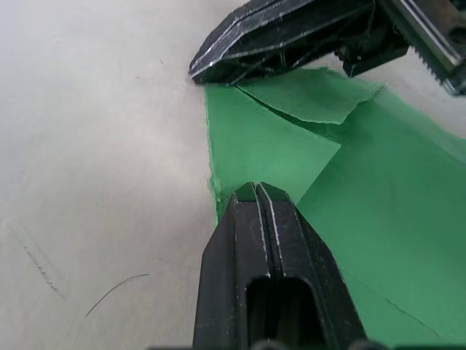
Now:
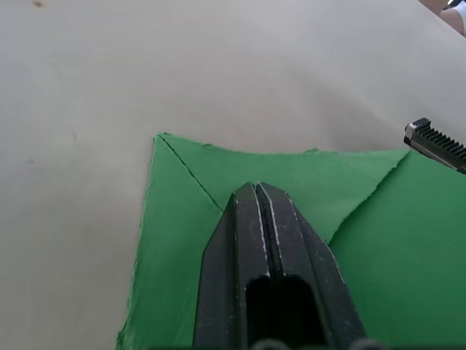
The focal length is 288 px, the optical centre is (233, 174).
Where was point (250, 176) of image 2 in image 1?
[290, 95]
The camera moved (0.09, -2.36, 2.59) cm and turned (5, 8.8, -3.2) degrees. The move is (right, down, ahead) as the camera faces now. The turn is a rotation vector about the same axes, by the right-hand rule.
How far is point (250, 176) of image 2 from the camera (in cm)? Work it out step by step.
Match in image 1: (290, 95)
Lens distortion: small
Corrected for the turn = (290, 95) rotated by (-5, -8.8, 3.2) degrees = (248, 125)
Disparity in y = 125 − 176 = -51 px
Pixels from centre = 125 − 174 = -49 px
Depth = (focal length × move down − pixels from centre × move ahead) / disparity = (288 × (-2.36) − (-49) × 2.59) / (-51) = (-679.68 − (-126.91)) / (-51) = -552.77 / (-51) = 10.8 cm
